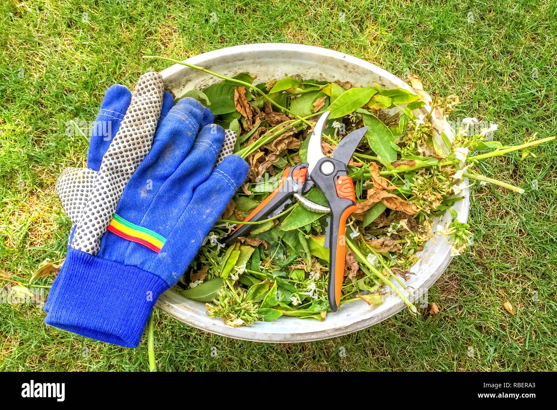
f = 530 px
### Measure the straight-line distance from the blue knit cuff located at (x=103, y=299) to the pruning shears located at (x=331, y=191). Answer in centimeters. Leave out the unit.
26

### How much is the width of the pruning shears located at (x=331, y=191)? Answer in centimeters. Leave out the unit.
9

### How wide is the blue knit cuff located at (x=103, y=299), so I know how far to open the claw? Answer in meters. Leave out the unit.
0.10

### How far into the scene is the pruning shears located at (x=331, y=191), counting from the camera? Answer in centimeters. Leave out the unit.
56

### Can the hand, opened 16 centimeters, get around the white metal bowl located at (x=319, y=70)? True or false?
false

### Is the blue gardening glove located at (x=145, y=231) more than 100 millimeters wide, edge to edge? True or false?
true

